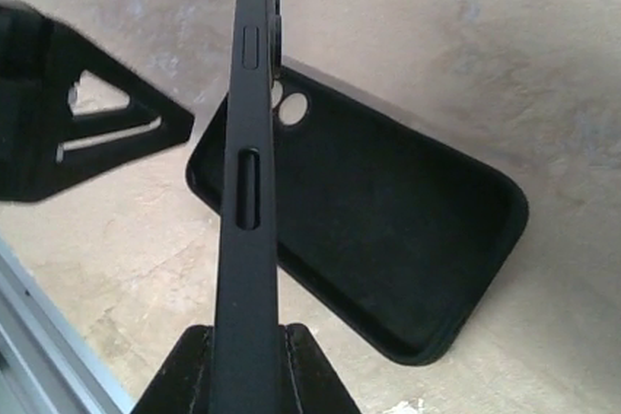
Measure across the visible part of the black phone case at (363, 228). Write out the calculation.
Real span ≈ 7.7 cm
Opposite edges: (326, 303), (412, 130)
Span in the image = √((412 − 326)² + (303 − 130)²) = 193 px
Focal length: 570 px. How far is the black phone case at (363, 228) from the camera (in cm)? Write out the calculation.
Distance = focal length × real span / span in the image = 570 × 7.7 / 193 = 22.7 cm
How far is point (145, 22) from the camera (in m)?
0.367
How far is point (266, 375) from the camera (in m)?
0.067
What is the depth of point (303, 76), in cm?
26.8
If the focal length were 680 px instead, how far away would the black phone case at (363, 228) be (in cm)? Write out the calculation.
Distance = focal length × real span / span in the image = 680 × 7.7 / 193 = 27.1 cm
